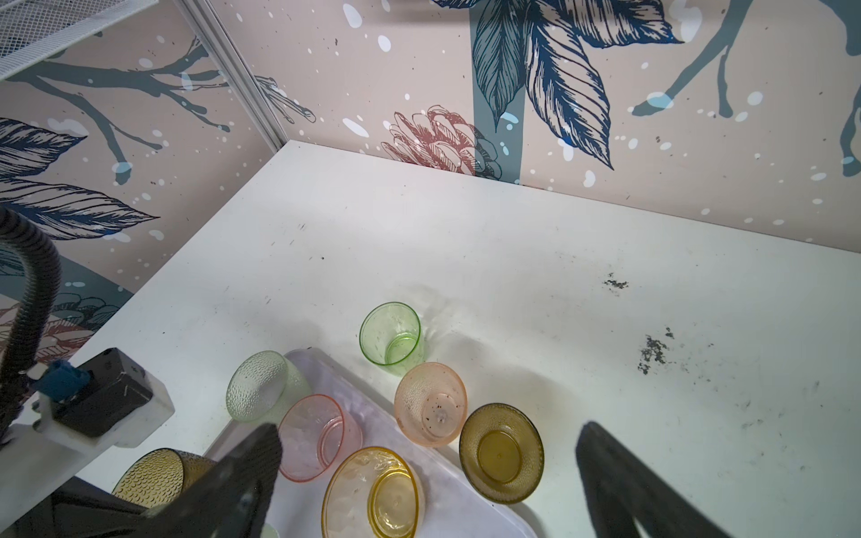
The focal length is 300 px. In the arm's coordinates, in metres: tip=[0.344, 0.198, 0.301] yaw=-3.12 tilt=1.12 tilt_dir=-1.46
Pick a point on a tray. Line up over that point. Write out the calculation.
Tray: at (458, 512)
Where the gripper would land: (472, 482)
Gap right in the picture: about -0.021 m
Gap up in the picture: about -0.020 m
Picture right, in the arm's axes = (cos(yaw), sin(yaw)) = (cos(-3.12), sin(-3.12)) = (-1.000, -0.022)
Picture up, in the arm's axes = (-sin(yaw), cos(yaw)) = (0.022, -1.000)
Move = gap right * picture right + gap up * picture up = -0.021 * (-1.000, -0.022) + (-0.020) * (0.022, -1.000) = (0.021, 0.020) m
Goal = tip + move = (0.344, 0.198) + (0.021, 0.020) = (0.365, 0.218) m
Length of the move = sqrt(0.021^2 + 0.020^2) = 0.029 m
Lined up to begin with (within 0.02 m)? 0.029 >= 0.02, so no
